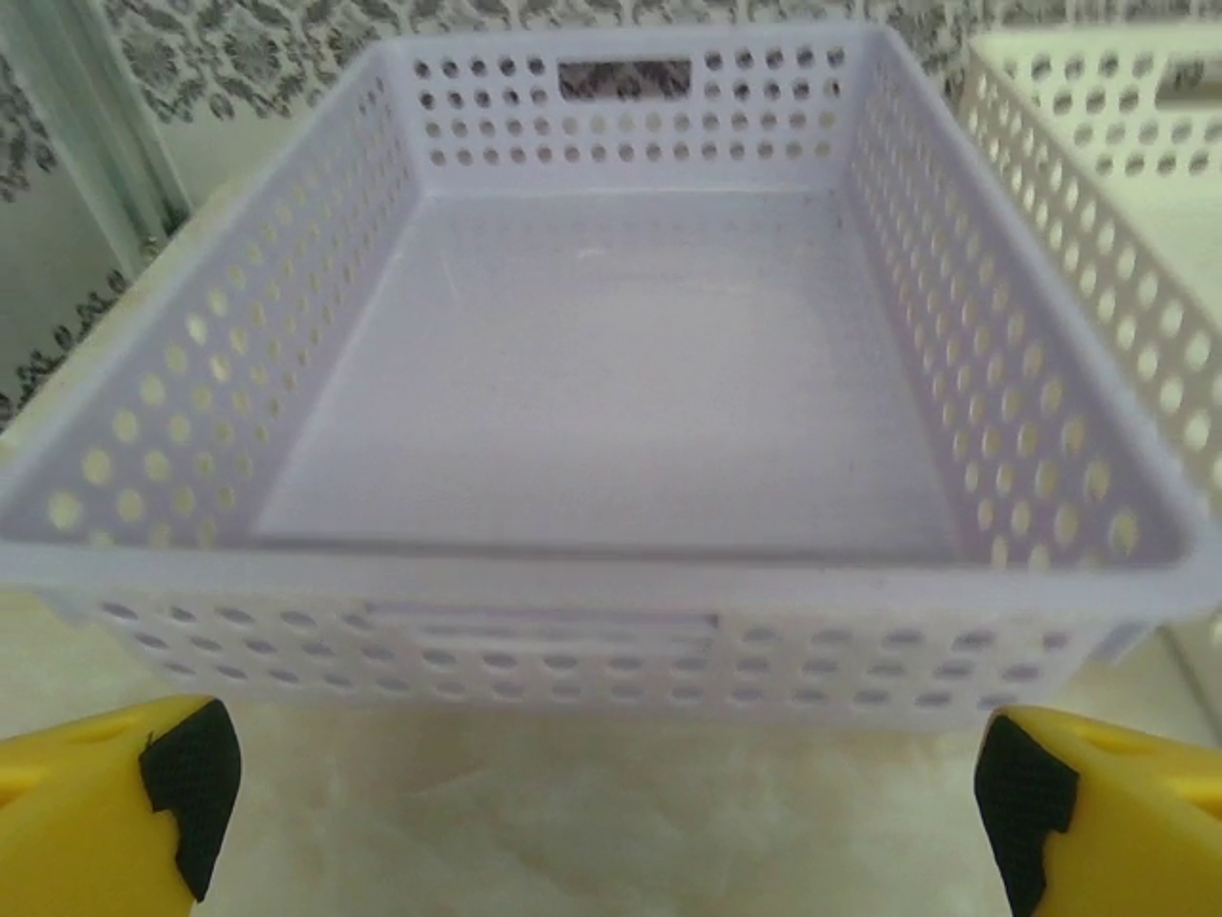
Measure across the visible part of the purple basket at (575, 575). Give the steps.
True span ≈ 25.6 cm
Opposite edges: (114, 334), (1127, 385)
Apparent span = √((1127 - 114)² + (385 - 334)²) = 1014 px
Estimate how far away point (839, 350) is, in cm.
30.7
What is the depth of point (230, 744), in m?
0.095
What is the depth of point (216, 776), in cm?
9.2
